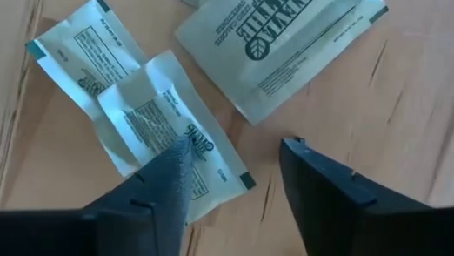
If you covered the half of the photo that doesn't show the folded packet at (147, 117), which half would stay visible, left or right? left
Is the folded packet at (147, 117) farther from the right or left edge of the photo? right
